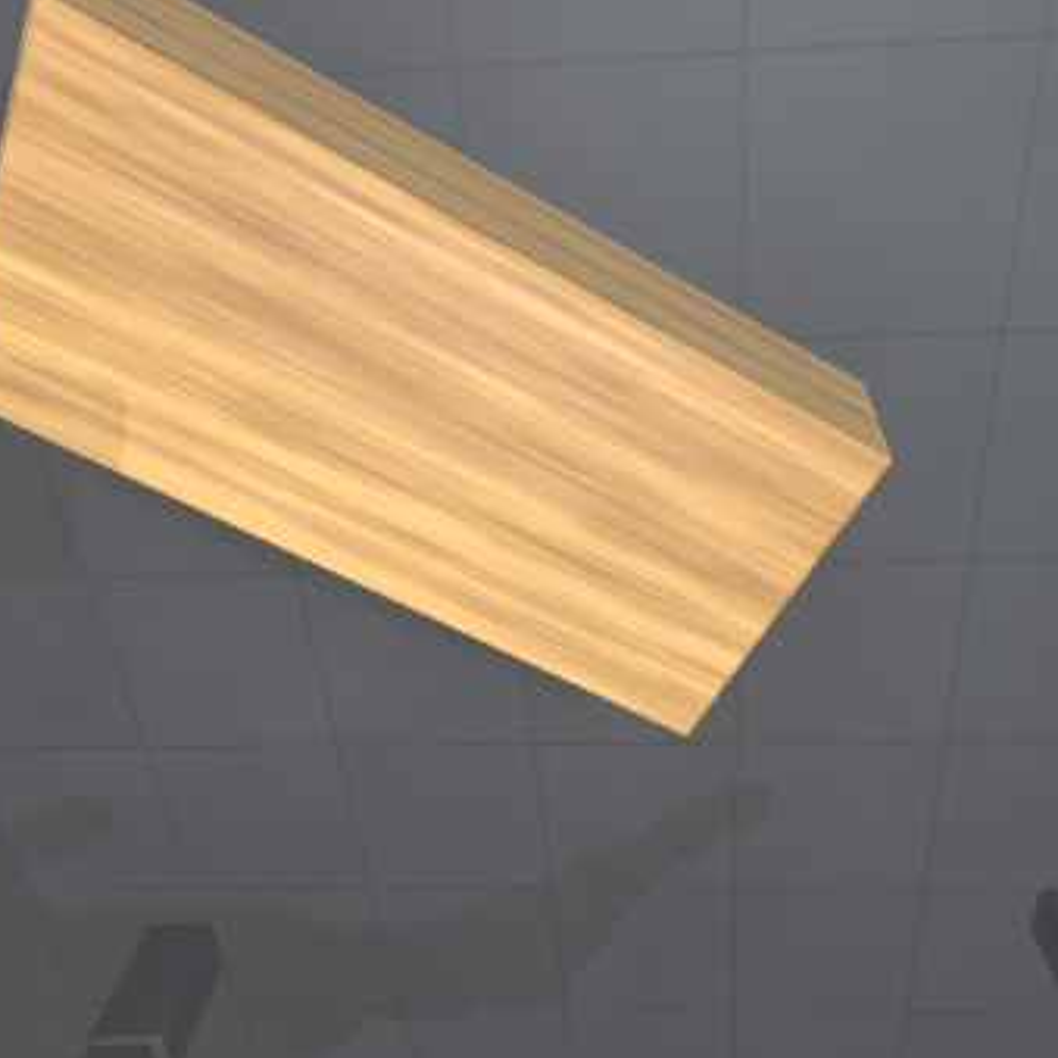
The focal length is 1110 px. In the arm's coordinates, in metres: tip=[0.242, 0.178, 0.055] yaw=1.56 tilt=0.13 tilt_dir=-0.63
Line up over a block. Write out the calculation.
Block: pixel (394, 357)
Spot straight below the gripper: (641, 666)
Gap right in the picture: about -0.027 m
Gap up in the picture: about 0.065 m
Picture right, in the arm's axes = (cos(yaw), sin(yaw)) = (cos(1.56), sin(1.56)) = (0.011, 1.000)
Picture up, in the arm's axes = (-sin(yaw), cos(yaw)) = (-1.000, 0.011)
Move = gap right * picture right + gap up * picture up = -0.027 * (0.011, 1.000) + 0.065 * (-1.000, 0.011) = (-0.065, -0.026) m
New position = tip + move = (0.242, 0.178) + (-0.065, -0.026) = (0.177, 0.152) m
Length of the move = sqrt((-0.065)^2 + (-0.026)^2) = 0.070 m
Lined up to begin with (within 0.02 m)? 0.070 >= 0.02, so no
